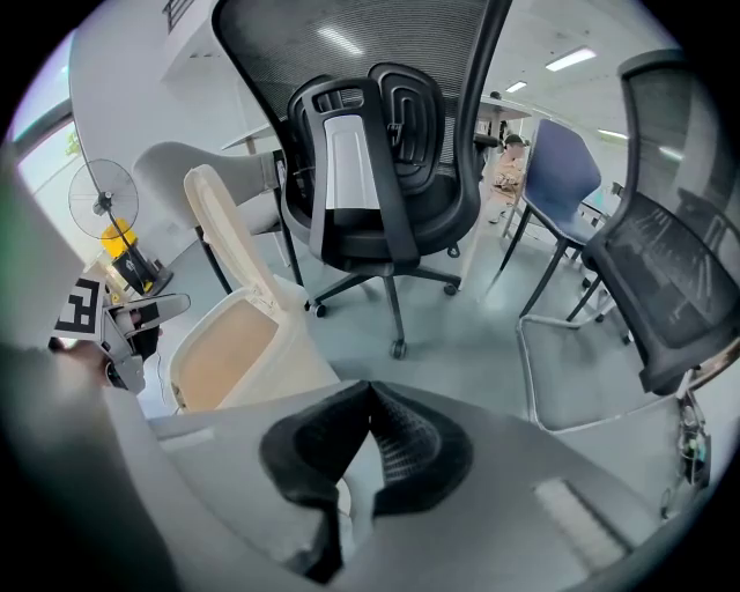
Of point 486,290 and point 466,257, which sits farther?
point 486,290

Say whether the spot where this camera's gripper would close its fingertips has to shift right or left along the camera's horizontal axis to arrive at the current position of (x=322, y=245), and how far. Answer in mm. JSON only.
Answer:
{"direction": "left", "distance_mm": 101}

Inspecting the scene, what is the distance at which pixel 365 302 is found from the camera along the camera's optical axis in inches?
30.84

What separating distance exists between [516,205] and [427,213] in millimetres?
1626

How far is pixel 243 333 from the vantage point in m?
0.338

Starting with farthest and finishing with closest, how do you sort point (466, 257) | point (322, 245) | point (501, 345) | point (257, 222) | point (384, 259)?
point (466, 257) > point (501, 345) > point (257, 222) > point (384, 259) > point (322, 245)

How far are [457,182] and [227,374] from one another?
2.093ft

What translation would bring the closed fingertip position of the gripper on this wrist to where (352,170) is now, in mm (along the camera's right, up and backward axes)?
(-26, 260, -145)

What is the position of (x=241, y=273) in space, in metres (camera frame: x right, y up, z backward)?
(-0.257, 0.043, -0.294)

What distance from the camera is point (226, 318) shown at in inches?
11.96

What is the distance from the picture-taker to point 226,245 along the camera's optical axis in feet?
0.830

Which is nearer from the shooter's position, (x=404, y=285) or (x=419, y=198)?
(x=419, y=198)

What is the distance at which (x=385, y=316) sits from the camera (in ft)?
2.374

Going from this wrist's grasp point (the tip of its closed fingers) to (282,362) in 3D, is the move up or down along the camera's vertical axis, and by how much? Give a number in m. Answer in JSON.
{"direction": "down", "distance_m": 0.051}

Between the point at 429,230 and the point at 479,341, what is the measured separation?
528 millimetres

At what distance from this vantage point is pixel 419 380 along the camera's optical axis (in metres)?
0.544

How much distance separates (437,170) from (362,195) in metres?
0.162

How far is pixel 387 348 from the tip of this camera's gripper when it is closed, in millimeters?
549

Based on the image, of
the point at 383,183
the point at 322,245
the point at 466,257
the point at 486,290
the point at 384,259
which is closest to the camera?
the point at 383,183

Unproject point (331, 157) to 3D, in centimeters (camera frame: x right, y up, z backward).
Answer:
(-6.8, 23.0, -24.3)

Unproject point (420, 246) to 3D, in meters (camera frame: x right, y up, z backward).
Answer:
(0.097, 0.099, -0.339)

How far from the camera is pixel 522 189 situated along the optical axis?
1006mm

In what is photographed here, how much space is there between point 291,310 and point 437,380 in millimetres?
515

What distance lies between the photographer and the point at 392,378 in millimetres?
557

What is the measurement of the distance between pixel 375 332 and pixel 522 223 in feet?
2.846

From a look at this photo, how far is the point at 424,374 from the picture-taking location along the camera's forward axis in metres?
0.559

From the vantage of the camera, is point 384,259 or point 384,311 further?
point 384,311
